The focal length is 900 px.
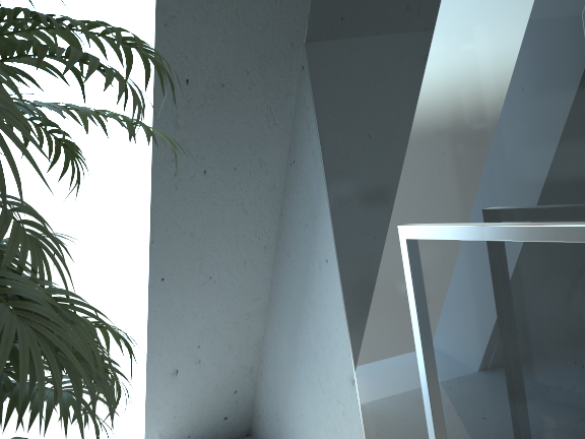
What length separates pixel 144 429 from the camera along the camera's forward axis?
3.27m

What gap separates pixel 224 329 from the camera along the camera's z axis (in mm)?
3130

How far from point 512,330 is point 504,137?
0.41m

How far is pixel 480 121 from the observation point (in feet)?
6.15

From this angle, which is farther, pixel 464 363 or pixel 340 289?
pixel 340 289

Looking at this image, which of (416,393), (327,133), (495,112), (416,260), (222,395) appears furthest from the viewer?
(222,395)

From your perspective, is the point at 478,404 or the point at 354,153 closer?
the point at 478,404

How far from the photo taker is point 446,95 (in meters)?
1.97

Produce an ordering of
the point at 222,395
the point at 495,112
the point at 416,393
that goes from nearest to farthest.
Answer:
the point at 495,112 → the point at 416,393 → the point at 222,395

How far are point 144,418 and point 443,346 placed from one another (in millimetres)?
1465

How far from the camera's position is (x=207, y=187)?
2.72 m

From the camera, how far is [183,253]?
283cm

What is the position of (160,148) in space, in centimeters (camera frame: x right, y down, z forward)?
(-37, -20, 256)

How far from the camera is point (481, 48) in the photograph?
6.01 ft

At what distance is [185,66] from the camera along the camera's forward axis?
243cm

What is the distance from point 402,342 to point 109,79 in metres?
1.31

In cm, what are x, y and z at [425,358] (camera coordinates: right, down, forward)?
(29, 31, 199)

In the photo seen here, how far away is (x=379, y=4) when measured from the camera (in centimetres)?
216

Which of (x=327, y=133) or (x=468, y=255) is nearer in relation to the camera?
(x=468, y=255)

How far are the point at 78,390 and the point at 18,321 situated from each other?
12 centimetres

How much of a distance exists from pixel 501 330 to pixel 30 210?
1.10 metres

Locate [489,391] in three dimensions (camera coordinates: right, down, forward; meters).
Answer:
(0.44, 0.38, 2.01)

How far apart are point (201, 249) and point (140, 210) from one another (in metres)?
0.23
